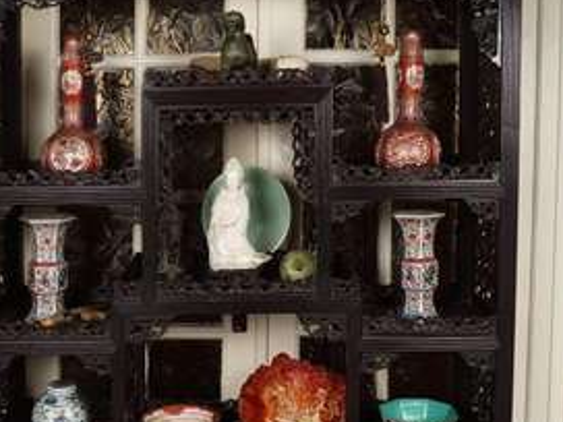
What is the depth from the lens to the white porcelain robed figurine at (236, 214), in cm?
249.0
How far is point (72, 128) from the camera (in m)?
2.520
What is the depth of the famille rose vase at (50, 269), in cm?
256.6
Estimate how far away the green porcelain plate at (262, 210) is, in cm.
271.3
